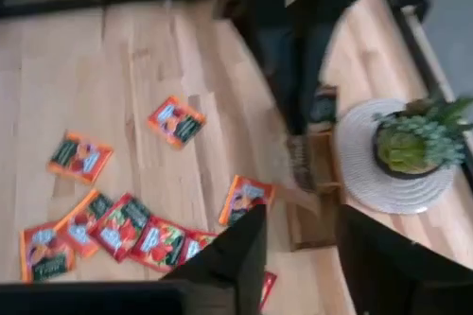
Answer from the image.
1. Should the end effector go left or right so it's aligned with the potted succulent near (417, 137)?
From what I can see, right.
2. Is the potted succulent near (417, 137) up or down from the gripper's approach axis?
The gripper should go down.
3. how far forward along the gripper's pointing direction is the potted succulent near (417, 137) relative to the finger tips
0.289 metres from the fingertips.
